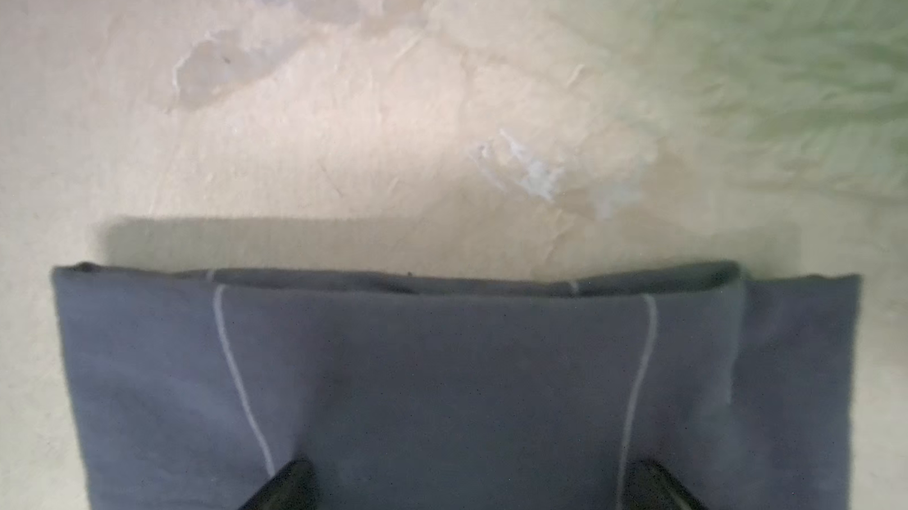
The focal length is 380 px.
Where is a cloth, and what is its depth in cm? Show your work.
Pixel: (471, 403)
Edges: (79, 438), (849, 436)
Apparent size = sqrt((849 - 79)^2 + (438 - 436)^2) = 770 px
Real size ≈ 20.5 cm
Depth = focal length * real size / apparent size = 380 * 20.5 / 770 = 10.1 cm
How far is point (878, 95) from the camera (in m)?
0.094
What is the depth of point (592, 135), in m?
0.096
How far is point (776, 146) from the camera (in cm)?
9.6
